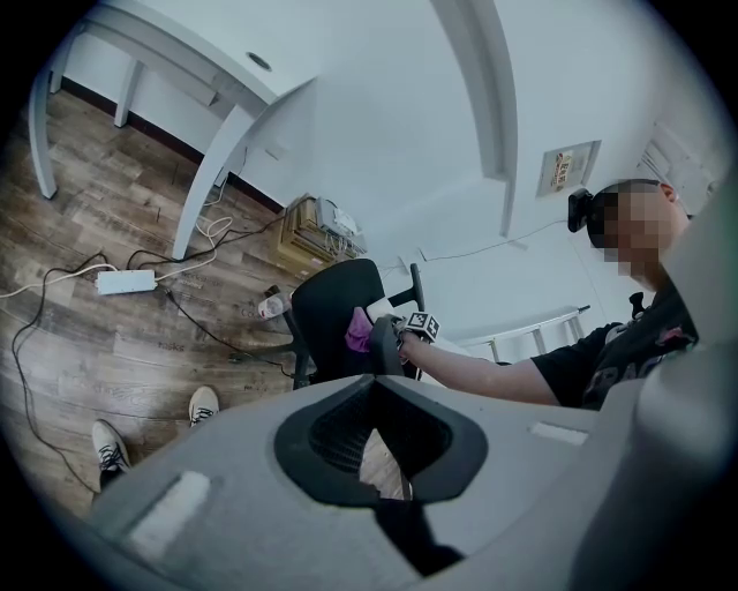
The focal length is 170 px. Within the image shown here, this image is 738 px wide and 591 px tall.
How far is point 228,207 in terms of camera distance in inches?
29.18

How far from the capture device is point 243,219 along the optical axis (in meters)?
0.81

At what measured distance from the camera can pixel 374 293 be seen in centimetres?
73.3

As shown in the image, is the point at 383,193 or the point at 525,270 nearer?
the point at 383,193

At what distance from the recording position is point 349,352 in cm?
49.4

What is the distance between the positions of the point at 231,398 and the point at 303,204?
3.262ft

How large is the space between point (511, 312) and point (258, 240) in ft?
6.12

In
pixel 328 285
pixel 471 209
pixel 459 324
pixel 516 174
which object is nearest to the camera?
pixel 328 285

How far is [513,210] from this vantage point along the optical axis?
0.98 metres

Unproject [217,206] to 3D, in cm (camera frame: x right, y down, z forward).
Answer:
(-79.3, -43.5, 68.1)

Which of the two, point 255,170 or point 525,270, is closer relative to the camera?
point 255,170

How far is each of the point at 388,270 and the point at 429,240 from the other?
49.1 centimetres

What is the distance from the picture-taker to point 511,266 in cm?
125.8

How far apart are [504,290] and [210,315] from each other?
1907mm

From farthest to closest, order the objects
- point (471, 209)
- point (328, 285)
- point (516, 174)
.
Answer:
point (471, 209)
point (516, 174)
point (328, 285)

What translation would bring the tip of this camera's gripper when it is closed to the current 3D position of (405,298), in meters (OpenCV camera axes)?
(0.159, -0.013, 0.717)

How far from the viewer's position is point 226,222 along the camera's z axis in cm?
71.9

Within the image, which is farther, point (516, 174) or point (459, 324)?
point (459, 324)

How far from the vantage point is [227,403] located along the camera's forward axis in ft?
1.67

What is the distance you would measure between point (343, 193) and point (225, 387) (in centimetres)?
115.2

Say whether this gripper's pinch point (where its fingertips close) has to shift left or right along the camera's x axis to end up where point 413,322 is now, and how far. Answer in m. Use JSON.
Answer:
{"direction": "right", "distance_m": 0.118}

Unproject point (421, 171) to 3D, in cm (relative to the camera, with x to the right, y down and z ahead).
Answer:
(29.6, -69.0, 88.3)

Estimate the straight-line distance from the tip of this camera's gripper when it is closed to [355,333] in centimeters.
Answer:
41.8

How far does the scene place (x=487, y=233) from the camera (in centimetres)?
132.5

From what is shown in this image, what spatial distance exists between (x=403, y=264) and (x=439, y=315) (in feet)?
1.89

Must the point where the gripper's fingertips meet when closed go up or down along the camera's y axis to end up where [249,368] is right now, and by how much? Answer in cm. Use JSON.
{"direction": "down", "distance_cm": 29.5}

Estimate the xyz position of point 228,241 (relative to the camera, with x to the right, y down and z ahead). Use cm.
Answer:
(-70.8, -24.1, 71.9)
